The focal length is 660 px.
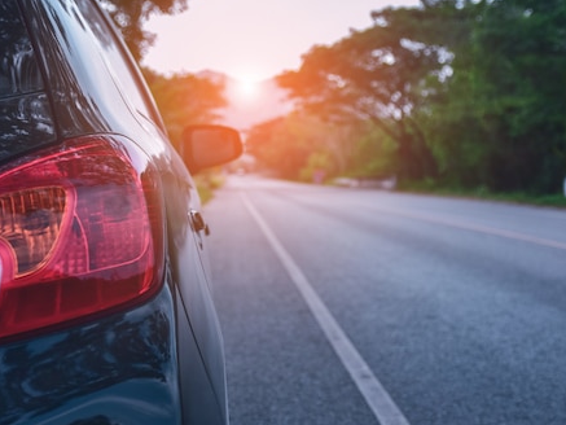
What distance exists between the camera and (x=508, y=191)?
30611 millimetres

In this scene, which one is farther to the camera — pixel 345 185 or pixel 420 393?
pixel 345 185

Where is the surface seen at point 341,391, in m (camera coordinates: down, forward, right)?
(0.99, 3.66, 0.32)

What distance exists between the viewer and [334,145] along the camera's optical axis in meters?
77.2

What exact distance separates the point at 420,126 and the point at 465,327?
125 feet

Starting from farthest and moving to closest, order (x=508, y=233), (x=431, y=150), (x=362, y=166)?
(x=362, y=166) → (x=431, y=150) → (x=508, y=233)

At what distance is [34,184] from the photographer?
1.13 metres

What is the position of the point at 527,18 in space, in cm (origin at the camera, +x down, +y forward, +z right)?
(-618, 2157, 780)

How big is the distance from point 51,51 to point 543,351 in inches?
156

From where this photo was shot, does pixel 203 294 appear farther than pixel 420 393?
No

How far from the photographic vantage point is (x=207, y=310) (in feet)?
4.95

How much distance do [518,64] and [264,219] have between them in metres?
11.7

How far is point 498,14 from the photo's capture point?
2262 centimetres

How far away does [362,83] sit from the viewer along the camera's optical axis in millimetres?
41854

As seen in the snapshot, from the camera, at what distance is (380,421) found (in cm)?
320

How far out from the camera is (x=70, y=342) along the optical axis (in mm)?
1098

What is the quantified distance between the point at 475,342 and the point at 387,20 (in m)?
36.8

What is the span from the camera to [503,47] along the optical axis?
72.3ft

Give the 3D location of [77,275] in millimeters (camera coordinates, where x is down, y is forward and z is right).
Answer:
(110, 1150, -361)

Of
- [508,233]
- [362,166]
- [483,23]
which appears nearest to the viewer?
[508,233]

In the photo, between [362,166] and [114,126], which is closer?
[114,126]

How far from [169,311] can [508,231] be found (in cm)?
1202

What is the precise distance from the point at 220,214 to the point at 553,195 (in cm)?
1282
